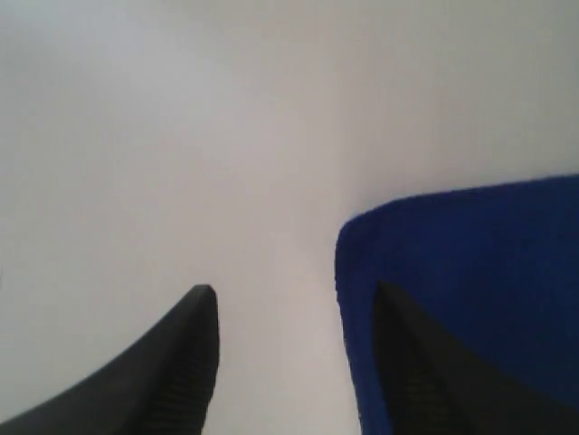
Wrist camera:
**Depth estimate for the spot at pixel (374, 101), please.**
~195 mm.

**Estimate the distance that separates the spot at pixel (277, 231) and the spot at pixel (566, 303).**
~111 mm.

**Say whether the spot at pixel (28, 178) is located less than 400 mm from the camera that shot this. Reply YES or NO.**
YES.

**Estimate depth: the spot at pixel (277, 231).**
~200 mm.

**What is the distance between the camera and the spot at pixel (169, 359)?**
~81 mm.

